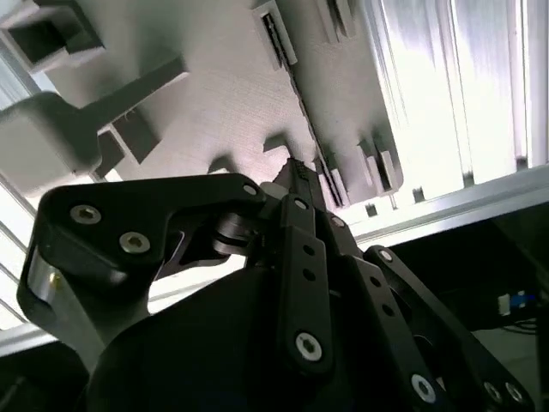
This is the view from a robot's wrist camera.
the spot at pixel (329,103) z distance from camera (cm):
23.5
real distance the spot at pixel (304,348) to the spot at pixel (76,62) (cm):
23.7
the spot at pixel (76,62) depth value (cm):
21.9
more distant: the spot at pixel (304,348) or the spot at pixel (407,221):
spot at pixel (407,221)
